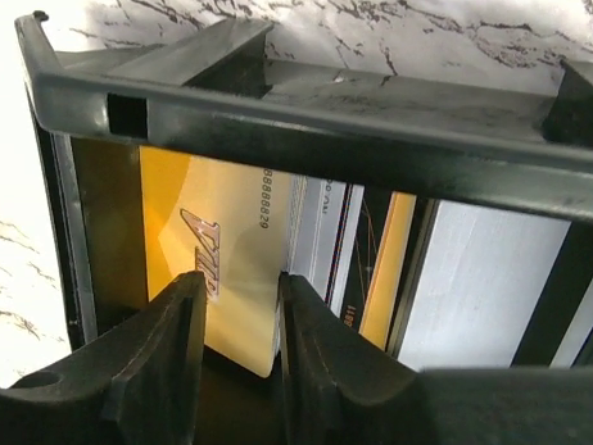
Give me the depth of the point at <533, 166>.
1: 7 cm
2: 12 cm
Answer: 1
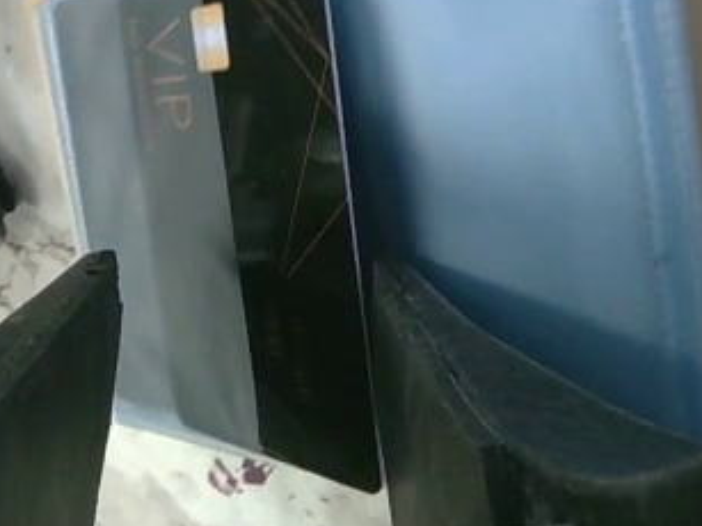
Give me the depth of the point at <197, 451>.
1: 124 cm
2: 21 cm
3: 38 cm
4: 68 cm
Answer: 2
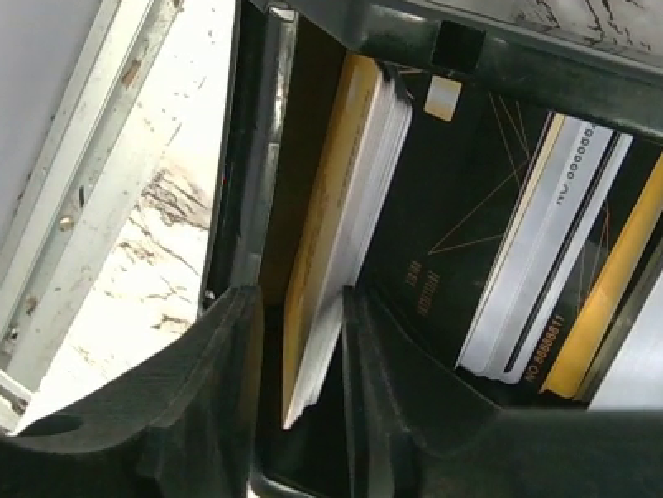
Give me the depth of the point at <47, 376>.
1: 29 cm
2: 18 cm
Answer: 1
